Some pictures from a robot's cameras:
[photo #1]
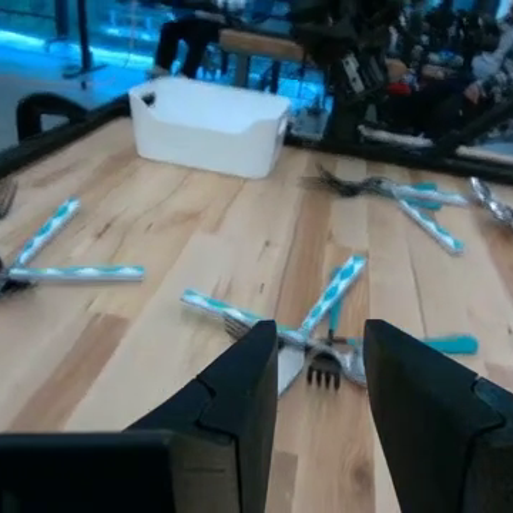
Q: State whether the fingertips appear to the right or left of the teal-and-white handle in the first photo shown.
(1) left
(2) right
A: 1
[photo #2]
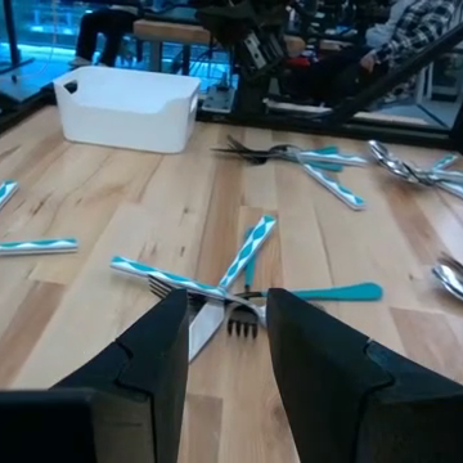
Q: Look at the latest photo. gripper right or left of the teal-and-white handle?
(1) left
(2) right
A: 2
